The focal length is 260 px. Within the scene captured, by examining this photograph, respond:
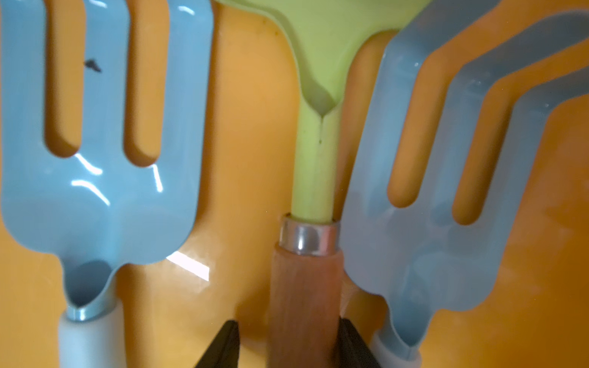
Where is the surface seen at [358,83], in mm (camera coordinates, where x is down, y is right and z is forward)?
(-32, 22, 88)

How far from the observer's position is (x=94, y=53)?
0.079 metres

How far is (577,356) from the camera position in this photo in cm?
10.9

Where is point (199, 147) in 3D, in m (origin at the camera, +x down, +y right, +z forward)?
(-0.011, -0.032, 0.085)

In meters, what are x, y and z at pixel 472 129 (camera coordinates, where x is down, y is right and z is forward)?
(-0.018, 0.063, 0.091)

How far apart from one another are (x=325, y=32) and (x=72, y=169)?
9.2cm

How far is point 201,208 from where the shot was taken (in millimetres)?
92

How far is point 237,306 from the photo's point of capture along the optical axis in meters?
0.100

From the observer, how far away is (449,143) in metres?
0.091

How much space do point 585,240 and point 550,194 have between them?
0.024 m

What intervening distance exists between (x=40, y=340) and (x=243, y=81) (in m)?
0.121

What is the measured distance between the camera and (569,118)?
9.1cm

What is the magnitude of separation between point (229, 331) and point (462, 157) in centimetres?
9.9

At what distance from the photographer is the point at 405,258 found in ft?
0.318

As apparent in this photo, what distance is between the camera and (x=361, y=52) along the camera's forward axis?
0.087 m

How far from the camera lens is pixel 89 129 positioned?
82 millimetres

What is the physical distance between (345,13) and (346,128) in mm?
32
